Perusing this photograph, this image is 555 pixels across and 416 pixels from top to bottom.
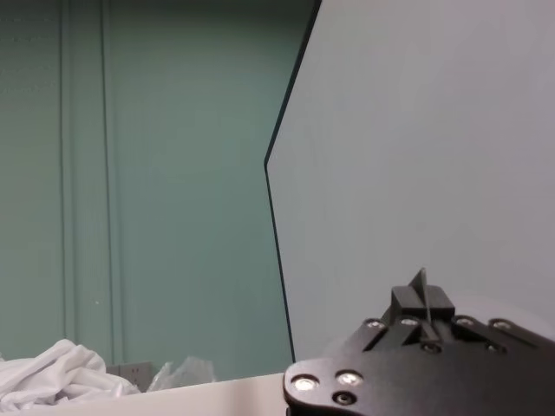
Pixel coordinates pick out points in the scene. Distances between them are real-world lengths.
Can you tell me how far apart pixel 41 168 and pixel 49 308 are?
1.336 ft

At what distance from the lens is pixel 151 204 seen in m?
1.58

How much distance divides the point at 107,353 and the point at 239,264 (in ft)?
1.45

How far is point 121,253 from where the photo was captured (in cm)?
150.7

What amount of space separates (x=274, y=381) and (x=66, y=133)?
1.01m

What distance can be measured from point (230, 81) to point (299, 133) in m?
1.19

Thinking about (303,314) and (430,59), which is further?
(303,314)

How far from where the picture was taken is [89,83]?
165.4 centimetres

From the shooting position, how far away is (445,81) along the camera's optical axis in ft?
1.11

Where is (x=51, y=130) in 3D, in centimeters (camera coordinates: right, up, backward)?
(-69.1, 25.1, -156.6)

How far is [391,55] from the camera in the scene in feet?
1.36

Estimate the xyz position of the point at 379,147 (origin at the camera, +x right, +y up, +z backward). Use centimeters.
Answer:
(8.0, 5.7, -44.6)

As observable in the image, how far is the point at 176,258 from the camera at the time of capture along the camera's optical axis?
5.084ft

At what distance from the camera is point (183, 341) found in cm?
147.6

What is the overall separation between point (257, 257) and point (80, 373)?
24.15 inches

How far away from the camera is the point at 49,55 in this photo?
64.81 inches

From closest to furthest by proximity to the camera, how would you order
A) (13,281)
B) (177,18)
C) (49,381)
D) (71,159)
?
1. (49,381)
2. (13,281)
3. (71,159)
4. (177,18)

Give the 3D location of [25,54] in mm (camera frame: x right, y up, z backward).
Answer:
(-796, 494, -1623)

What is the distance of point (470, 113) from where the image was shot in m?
0.32

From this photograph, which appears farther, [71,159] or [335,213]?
[71,159]

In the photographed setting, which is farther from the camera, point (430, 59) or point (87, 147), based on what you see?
point (87, 147)

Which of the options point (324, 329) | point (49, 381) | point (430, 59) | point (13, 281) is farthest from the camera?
point (13, 281)

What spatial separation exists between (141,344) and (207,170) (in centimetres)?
56.9
